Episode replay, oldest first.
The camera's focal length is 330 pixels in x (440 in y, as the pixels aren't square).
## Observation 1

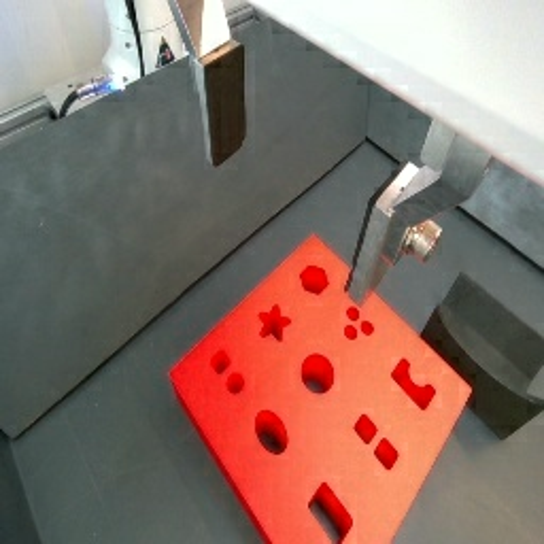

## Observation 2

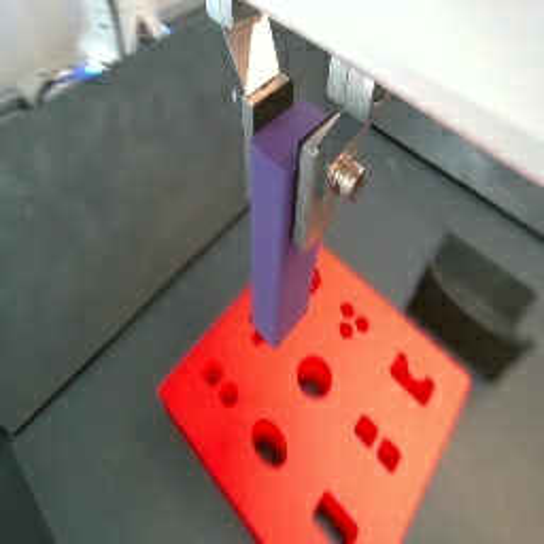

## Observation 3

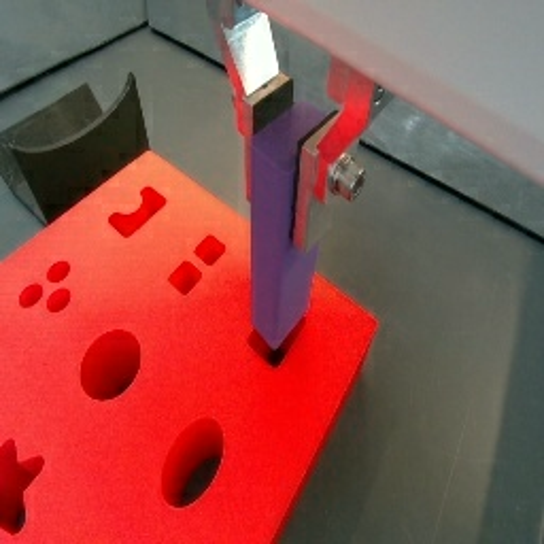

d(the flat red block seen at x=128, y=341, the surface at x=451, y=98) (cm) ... 20.1
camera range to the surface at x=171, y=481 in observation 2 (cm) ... 33.7
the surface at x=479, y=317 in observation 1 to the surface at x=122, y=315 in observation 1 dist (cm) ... 45.3
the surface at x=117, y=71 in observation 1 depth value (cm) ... 57.6
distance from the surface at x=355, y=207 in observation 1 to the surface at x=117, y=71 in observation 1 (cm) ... 44.7
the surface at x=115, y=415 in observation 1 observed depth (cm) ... 37.6
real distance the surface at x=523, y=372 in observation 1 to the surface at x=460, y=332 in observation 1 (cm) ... 7.6
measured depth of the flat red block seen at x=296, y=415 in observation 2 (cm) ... 32.1
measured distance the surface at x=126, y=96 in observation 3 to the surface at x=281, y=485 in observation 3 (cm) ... 29.3
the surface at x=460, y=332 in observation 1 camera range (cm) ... 43.2
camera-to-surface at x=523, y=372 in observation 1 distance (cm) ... 40.3
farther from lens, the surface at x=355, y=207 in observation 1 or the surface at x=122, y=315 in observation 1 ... surface at x=355, y=207 in observation 1
